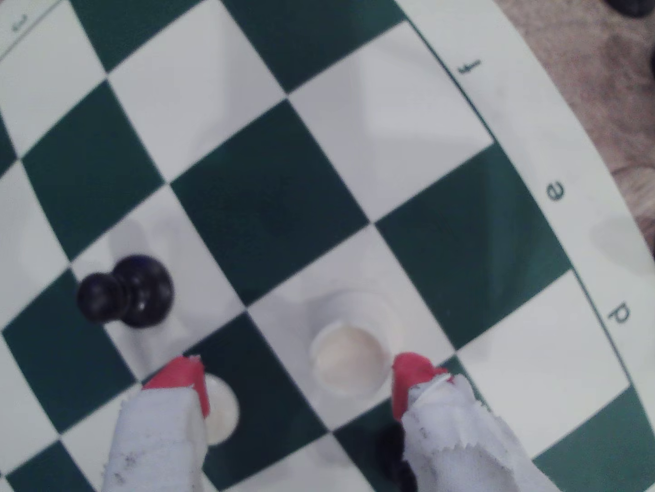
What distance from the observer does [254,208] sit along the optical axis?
137 millimetres

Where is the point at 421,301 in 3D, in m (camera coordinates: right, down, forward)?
(0.022, 0.013, 0.134)

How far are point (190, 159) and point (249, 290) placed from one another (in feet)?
0.12

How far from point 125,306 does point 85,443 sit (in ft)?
0.19

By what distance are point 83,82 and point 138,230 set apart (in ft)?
0.16

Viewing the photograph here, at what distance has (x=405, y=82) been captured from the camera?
132 millimetres

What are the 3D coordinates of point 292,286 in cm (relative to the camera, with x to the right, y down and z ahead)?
(-0.8, 1.0, 13.6)

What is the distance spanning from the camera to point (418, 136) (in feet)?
0.43

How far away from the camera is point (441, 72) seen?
0.13 m

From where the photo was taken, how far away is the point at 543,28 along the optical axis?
13.0 cm

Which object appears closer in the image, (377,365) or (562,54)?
(377,365)

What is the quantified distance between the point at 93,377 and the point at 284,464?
0.06 metres

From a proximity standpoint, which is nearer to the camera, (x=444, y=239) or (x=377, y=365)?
(x=377, y=365)

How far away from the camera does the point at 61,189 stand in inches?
5.56

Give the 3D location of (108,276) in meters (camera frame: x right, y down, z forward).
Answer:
(-0.048, 0.007, 0.115)

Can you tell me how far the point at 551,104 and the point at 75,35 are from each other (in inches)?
5.33

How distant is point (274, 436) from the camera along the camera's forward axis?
137 millimetres

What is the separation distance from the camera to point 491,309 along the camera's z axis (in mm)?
132

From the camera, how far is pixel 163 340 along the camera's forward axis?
0.457 ft

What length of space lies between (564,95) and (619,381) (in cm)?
7.8
